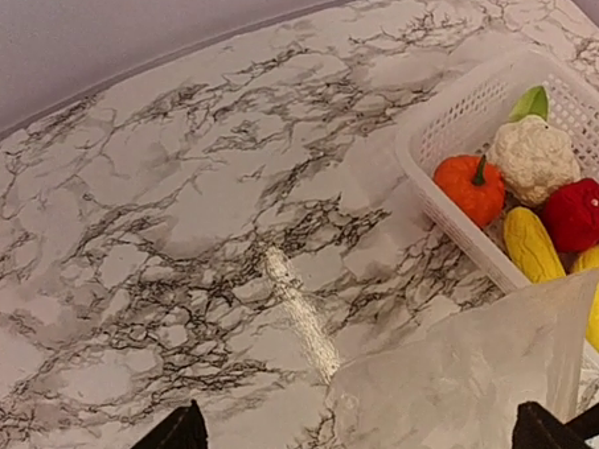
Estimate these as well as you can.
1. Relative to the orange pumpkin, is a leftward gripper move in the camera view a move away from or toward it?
away from
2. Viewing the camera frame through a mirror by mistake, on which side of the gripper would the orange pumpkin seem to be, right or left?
left
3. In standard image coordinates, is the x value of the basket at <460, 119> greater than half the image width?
yes
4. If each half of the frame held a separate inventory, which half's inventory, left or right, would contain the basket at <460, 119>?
right
